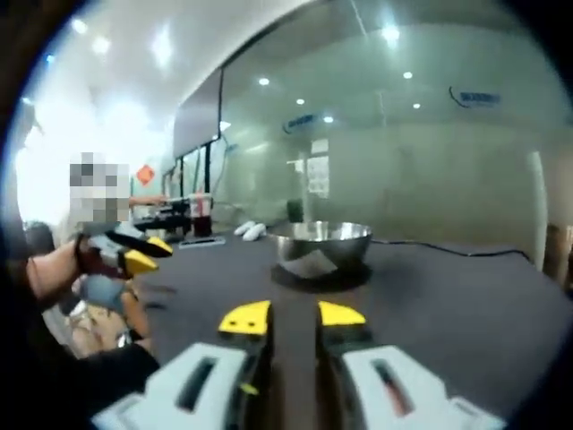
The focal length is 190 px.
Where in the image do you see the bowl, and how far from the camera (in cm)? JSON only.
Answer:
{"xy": [321, 242], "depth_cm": 25.6}

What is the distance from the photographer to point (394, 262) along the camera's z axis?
38.4 cm

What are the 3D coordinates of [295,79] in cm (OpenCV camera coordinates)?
(0.3, -74.6, 82.2)

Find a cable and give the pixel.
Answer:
(466, 254)

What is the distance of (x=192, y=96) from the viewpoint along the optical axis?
0.824 metres

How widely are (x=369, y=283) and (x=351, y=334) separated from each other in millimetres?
259

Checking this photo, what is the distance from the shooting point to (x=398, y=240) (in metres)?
0.543

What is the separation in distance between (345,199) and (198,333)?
2.270ft

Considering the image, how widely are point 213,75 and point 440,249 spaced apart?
1175 millimetres

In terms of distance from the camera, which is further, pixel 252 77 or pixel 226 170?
pixel 226 170

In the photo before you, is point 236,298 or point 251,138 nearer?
point 236,298

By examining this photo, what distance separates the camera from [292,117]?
87.0cm

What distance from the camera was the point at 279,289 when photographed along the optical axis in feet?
0.967

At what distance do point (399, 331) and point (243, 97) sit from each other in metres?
1.478

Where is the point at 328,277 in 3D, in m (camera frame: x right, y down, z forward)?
(0.057, 0.101, 0.301)

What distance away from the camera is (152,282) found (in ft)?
0.906

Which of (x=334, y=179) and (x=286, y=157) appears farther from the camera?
(x=286, y=157)

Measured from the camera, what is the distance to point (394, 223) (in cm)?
61.3

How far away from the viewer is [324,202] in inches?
32.14
